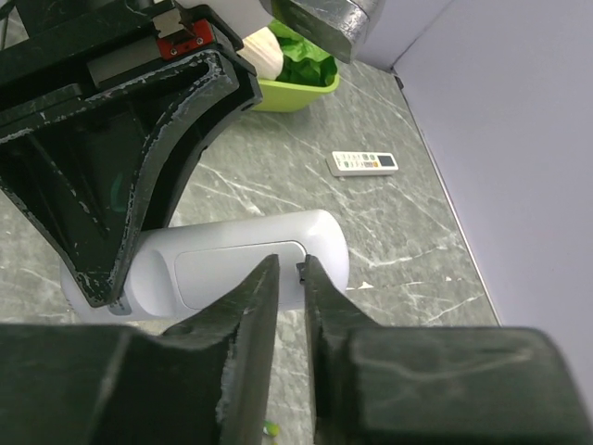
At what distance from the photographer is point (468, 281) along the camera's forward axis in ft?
2.139

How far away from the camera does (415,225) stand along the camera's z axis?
64.0 cm

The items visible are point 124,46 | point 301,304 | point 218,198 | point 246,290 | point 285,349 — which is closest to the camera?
point 246,290

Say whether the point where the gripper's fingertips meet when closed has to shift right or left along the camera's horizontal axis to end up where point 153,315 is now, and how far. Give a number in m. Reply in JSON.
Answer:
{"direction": "left", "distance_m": 0.067}

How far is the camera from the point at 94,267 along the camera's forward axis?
0.161 meters

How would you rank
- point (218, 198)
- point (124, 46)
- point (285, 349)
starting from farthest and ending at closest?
point (218, 198)
point (285, 349)
point (124, 46)

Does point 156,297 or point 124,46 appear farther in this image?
point 156,297

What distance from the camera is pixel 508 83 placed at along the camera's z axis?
0.671 m

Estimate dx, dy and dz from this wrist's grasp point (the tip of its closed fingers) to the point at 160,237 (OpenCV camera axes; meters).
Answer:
(-0.061, -0.010, 0.021)

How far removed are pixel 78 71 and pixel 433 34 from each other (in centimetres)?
85.5

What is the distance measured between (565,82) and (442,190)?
26.9 centimetres

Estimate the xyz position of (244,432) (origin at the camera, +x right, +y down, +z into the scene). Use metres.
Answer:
(-0.013, 0.046, 0.078)

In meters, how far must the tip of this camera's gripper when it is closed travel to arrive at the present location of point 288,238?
0.013

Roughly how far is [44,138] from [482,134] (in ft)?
2.430

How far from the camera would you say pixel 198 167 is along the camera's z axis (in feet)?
1.465

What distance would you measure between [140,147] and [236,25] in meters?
0.061

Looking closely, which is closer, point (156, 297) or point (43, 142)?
point (43, 142)

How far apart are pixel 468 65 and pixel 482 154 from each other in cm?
19.0

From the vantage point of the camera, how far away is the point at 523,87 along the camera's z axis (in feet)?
2.128

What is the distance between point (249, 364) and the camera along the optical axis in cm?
7.8

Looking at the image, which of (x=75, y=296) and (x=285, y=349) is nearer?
(x=75, y=296)

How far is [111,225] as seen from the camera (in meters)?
0.154

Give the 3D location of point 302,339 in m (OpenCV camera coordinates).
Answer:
(-0.001, 0.137, 0.418)

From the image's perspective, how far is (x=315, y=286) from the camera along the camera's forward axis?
0.350 feet

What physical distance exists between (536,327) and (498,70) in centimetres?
47.4

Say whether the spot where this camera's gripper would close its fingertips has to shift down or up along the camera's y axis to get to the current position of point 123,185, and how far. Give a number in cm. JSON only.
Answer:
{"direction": "up", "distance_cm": 3.3}

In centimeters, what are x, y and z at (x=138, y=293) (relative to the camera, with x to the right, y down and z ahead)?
(-7.7, 3.4, 17.0)
